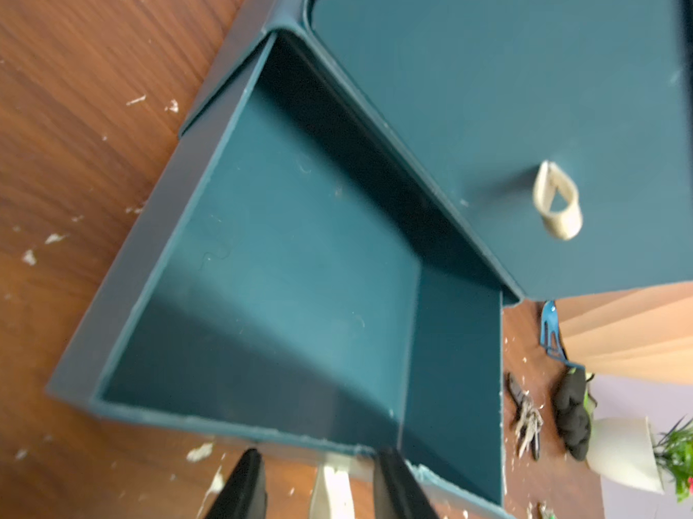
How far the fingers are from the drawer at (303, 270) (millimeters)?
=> 92 millimeters
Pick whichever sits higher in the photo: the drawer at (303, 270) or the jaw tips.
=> the drawer at (303, 270)
